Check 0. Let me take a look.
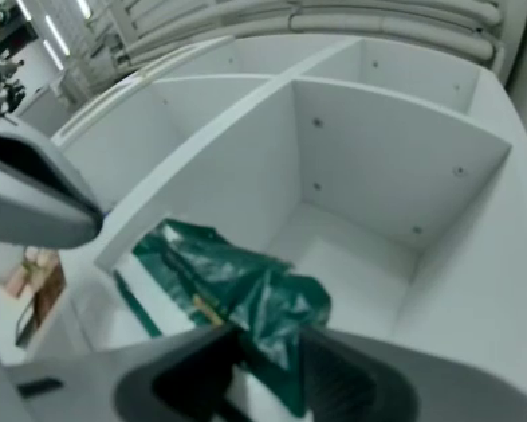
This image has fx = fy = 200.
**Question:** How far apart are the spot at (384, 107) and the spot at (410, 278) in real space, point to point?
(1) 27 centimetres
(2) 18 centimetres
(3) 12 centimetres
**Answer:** (1) 27 centimetres

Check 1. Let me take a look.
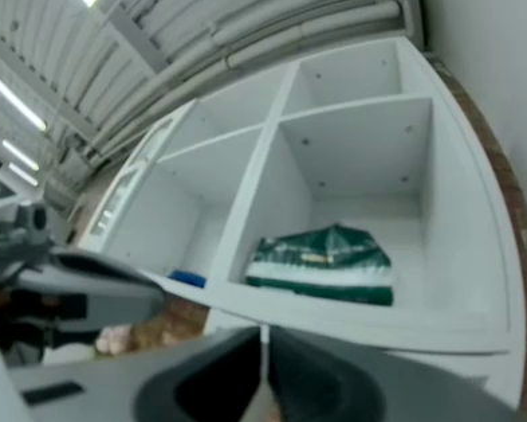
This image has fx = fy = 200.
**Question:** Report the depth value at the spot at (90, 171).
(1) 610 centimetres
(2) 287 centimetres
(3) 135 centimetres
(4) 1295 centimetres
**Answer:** (2) 287 centimetres

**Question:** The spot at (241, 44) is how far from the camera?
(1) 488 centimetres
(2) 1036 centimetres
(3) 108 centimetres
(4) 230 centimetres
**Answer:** (3) 108 centimetres

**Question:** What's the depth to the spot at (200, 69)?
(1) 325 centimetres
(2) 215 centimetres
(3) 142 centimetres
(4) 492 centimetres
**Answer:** (3) 142 centimetres

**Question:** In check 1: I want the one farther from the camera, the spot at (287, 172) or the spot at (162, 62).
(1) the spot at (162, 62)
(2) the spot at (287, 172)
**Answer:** (1) the spot at (162, 62)

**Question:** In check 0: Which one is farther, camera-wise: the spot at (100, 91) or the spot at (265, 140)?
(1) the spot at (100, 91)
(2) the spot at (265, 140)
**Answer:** (1) the spot at (100, 91)

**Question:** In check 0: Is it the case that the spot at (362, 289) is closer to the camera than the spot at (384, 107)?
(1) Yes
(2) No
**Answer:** (2) No

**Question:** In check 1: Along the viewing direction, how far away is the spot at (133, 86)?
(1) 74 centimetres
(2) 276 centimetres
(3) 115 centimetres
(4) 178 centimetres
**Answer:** (4) 178 centimetres

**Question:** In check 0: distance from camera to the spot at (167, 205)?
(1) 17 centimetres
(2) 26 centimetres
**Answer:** (1) 17 centimetres

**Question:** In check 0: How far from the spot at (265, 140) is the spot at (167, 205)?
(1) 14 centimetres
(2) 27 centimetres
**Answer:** (1) 14 centimetres

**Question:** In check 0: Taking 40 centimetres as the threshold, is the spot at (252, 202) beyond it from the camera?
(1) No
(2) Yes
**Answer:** (1) No

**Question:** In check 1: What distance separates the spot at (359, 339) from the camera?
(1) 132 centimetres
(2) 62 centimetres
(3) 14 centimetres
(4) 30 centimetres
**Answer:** (3) 14 centimetres

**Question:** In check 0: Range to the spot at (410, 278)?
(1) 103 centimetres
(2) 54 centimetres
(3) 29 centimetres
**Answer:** (3) 29 centimetres

